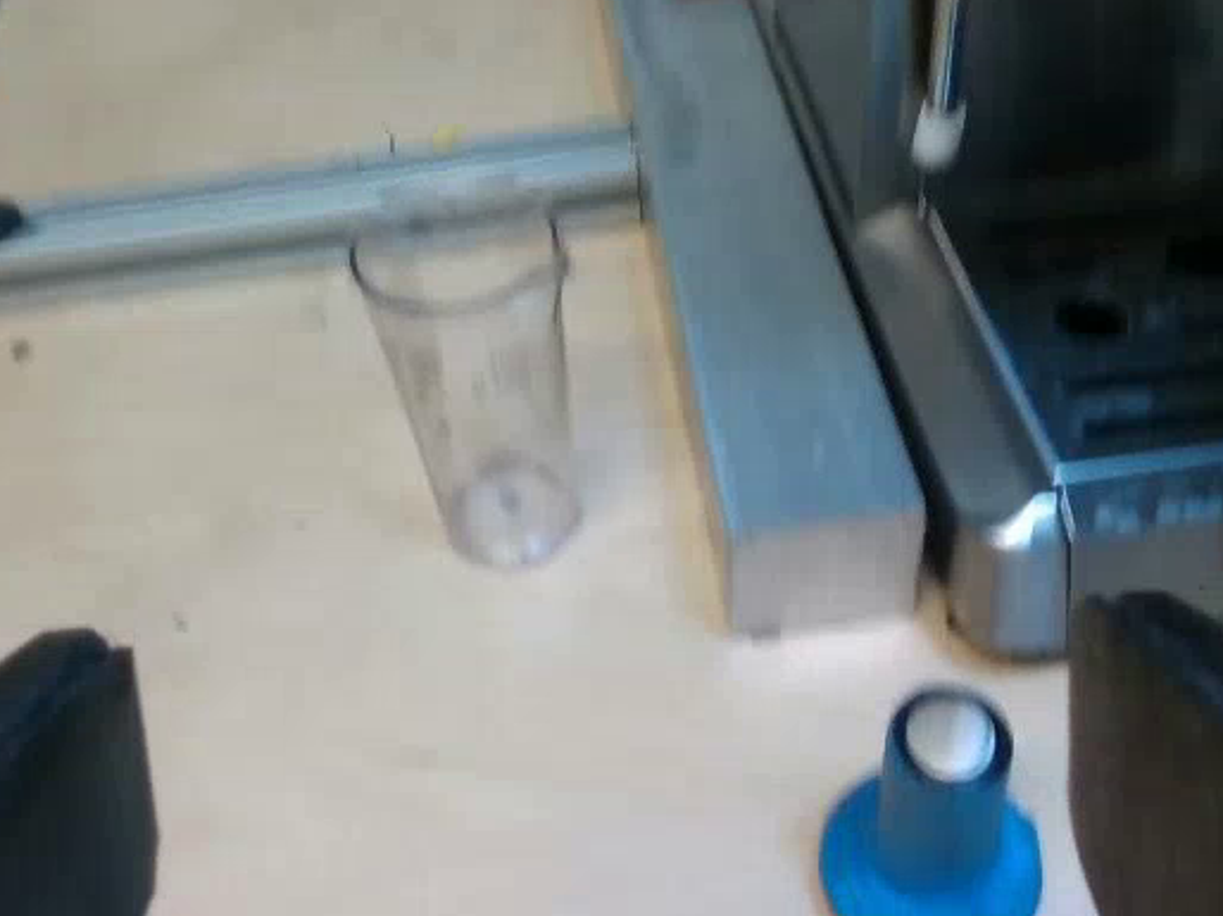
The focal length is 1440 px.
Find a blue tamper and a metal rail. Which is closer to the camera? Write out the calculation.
Blue tamper: pixel (933, 833), depth: about 30.2 cm
Metal rail: pixel (779, 362), depth: about 39.7 cm
Depths: 30.2 < 39.7
Closer to the camera: blue tamper
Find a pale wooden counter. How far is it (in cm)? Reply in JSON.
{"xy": [267, 55], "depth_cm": 62.2}
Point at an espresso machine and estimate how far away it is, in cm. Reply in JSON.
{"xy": [1121, 267], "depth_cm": 40.2}
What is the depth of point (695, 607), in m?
0.403
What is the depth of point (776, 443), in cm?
37.6
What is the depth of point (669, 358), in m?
0.473
